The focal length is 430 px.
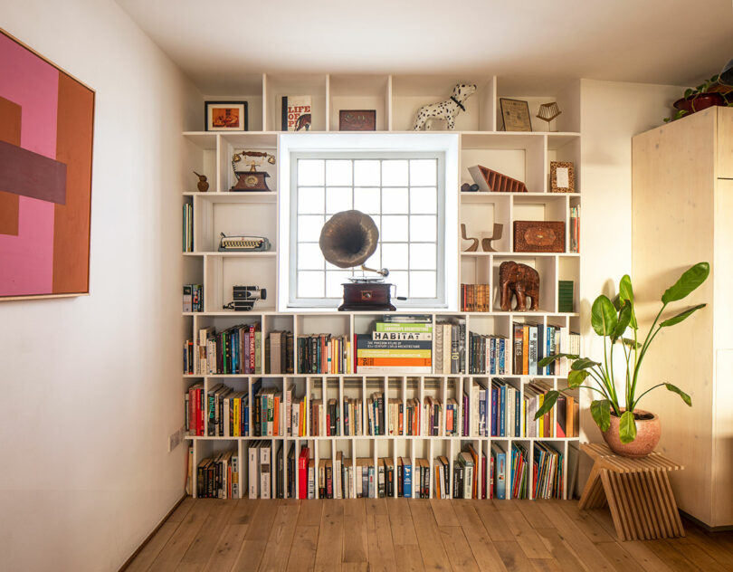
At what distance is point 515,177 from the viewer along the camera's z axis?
3.07 m

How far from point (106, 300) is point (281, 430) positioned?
4.45 feet

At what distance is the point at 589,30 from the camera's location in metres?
2.23

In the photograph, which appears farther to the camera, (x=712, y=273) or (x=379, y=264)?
(x=379, y=264)

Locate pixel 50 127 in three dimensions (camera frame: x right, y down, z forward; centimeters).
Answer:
(-112, -56, 152)

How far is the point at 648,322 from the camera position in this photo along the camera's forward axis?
2.69 meters

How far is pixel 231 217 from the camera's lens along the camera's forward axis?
10.1ft

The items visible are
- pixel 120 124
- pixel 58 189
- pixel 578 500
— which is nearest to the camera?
pixel 58 189

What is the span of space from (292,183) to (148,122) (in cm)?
105

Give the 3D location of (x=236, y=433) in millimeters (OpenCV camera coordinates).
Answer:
(-830, 940, 2760)

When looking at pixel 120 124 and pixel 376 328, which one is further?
pixel 376 328

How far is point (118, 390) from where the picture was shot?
6.64 feet

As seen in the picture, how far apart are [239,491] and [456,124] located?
114 inches

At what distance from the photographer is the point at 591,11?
6.81 ft

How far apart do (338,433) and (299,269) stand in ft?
3.93

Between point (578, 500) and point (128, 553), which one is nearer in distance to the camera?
point (128, 553)

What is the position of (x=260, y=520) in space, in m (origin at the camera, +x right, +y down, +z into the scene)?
(-0.62, 1.37, 2.51)

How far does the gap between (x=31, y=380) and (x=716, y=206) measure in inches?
127

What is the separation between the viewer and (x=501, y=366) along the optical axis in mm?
2773

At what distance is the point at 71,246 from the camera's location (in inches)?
65.4

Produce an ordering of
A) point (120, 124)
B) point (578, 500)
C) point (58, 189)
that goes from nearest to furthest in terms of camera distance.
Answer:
point (58, 189) → point (120, 124) → point (578, 500)

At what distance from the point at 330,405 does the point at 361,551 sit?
0.89 meters

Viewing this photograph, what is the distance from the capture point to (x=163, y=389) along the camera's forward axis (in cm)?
249
